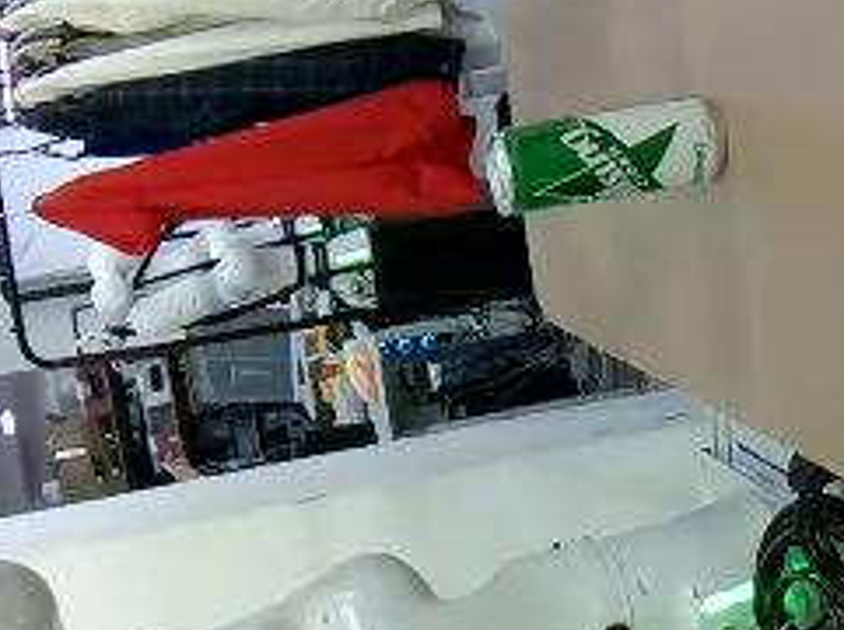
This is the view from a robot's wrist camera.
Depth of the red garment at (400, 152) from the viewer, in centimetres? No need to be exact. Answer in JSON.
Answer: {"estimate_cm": 201}
